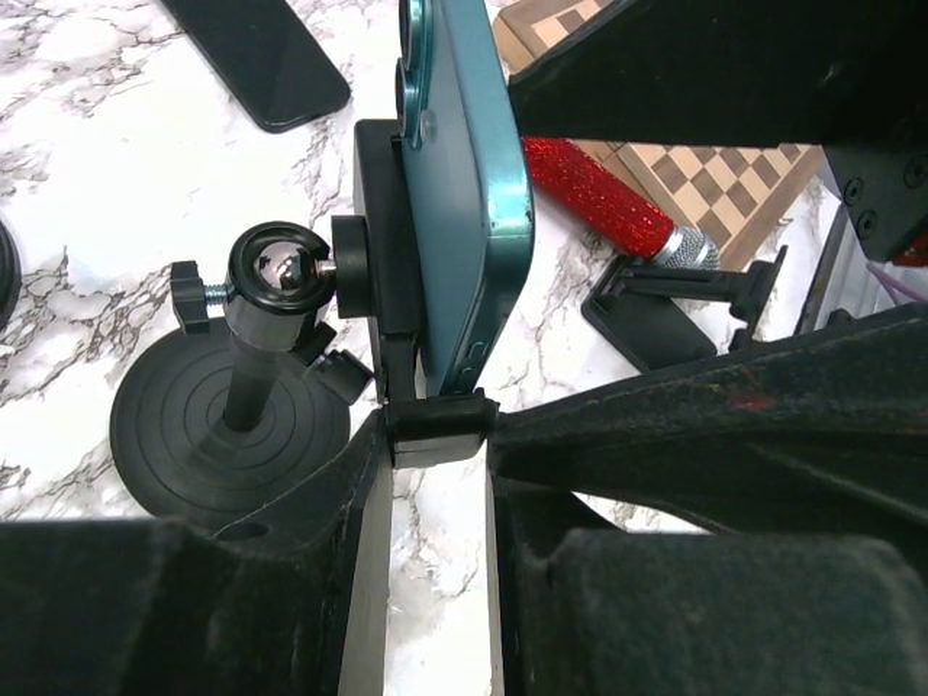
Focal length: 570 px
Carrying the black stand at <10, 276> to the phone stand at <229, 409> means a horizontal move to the right in the frame.
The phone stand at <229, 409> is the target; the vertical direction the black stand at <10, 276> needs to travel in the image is down.
